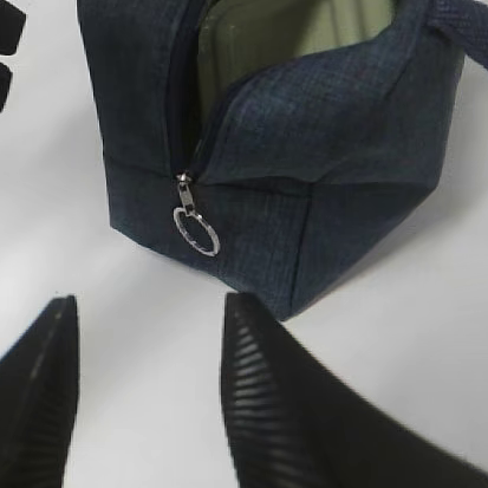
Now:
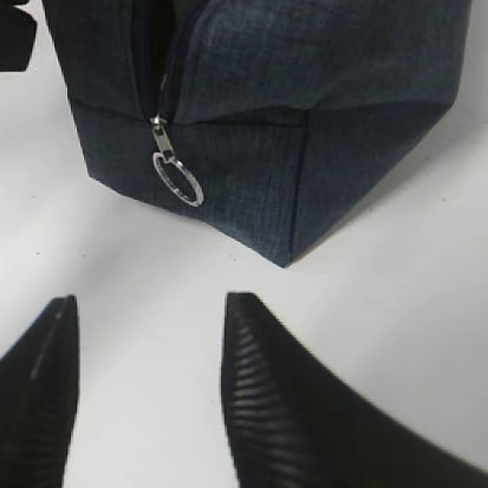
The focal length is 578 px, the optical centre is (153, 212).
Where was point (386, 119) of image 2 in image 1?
[379, 196]
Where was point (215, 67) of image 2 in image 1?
[241, 141]
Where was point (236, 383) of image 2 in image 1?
on the gripper
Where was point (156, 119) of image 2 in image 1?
[182, 177]
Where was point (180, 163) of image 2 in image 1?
[200, 216]
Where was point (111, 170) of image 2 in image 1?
[133, 221]
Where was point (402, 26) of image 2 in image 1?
[395, 123]
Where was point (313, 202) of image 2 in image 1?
[311, 263]
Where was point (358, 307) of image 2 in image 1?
[345, 362]
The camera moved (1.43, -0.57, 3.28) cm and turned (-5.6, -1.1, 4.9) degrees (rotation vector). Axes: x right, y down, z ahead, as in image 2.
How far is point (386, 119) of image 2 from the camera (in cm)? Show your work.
Same point in image 1: (379, 196)
Lens distortion: small
Without the rotation = (379, 196) rotated by (5.6, 1.1, -4.9) degrees = (389, 119)
Disparity in x = 389 − 386 = 3 px, too small to triangulate
Estimated depth ≈ 22.3 cm
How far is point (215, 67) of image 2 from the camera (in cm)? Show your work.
Same point in image 1: (241, 141)
Lens distortion: small
Without the rotation = (241, 141) rotated by (5.6, 1.1, -4.9) degrees = (245, 75)
Disparity in x = 245 − 215 = 30 px
Pixels from centre = 245 − 153 = 92 px
Depth = (focal length × move right − pixels from centre × move ahead) ÷ disparity = (578 × 1.43 − 92 × 3.28) ÷ 30 = (826.54 − 301.76) ÷ 30 = 524.78 ÷ 30 = 17.5 cm
